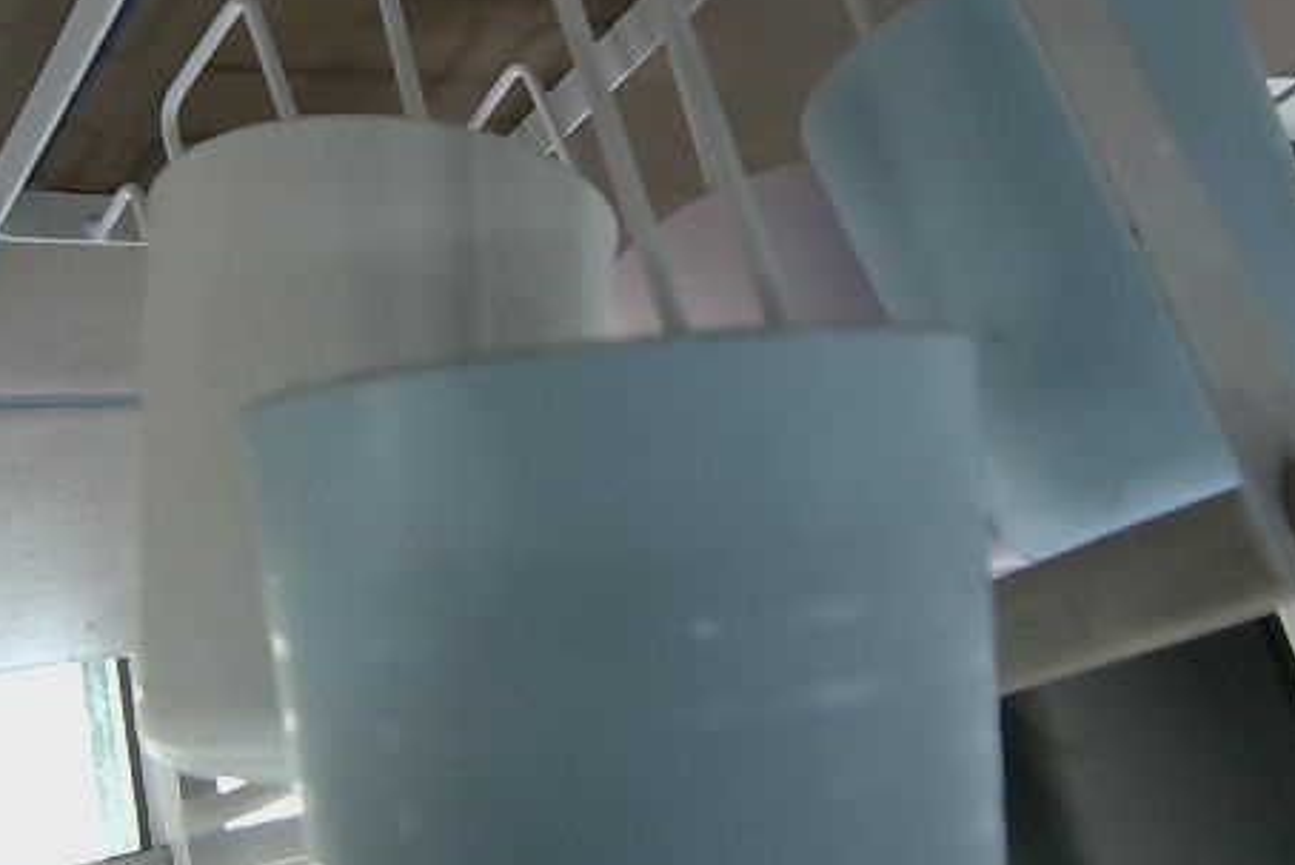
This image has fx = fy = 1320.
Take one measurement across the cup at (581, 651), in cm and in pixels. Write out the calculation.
Real size ≈ 6.2 cm
Opposite edges: (280, 670), (989, 627)
Size in the image = √((989 - 280)² + (670 - 627)²) = 710 px
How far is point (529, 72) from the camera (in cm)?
32.4
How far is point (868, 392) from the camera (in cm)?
10.4
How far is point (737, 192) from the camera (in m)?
0.158
